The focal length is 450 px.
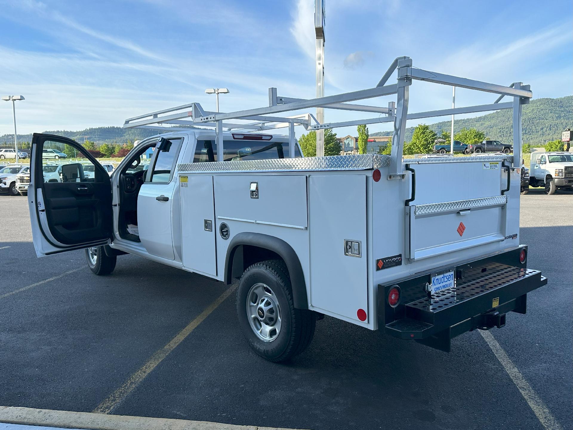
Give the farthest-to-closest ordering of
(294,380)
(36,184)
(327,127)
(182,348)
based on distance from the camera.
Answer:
1. (327,127)
2. (36,184)
3. (182,348)
4. (294,380)

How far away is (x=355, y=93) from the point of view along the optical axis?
3.22 metres

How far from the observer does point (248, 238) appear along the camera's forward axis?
3914 mm

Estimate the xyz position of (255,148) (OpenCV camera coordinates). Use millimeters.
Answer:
(-413, -870, 5926)

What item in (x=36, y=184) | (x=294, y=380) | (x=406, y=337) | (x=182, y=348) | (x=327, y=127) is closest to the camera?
(x=406, y=337)

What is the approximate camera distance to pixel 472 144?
42531mm

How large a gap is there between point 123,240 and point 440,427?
15.1 feet

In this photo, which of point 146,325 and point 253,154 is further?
point 253,154

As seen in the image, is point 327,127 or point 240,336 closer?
point 240,336

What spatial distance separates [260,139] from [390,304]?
357 centimetres

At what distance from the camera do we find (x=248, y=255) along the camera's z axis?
4320 millimetres

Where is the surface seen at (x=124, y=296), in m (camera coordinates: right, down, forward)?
(-2.12, 1.07, 5.91)

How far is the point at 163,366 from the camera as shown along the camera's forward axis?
3.90 m

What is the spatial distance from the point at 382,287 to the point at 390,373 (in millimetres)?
1134

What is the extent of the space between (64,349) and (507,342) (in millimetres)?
4214

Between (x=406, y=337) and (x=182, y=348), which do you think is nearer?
(x=406, y=337)

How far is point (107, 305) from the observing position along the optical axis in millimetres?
5609

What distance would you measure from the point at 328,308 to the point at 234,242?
3.90 feet

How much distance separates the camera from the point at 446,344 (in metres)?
3.10

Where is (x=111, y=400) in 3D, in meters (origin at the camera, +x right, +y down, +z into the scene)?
(-1.30, 1.38, 3.35)

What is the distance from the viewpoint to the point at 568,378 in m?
3.55

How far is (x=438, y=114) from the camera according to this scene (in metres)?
5.14

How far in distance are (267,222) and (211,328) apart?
1658 mm
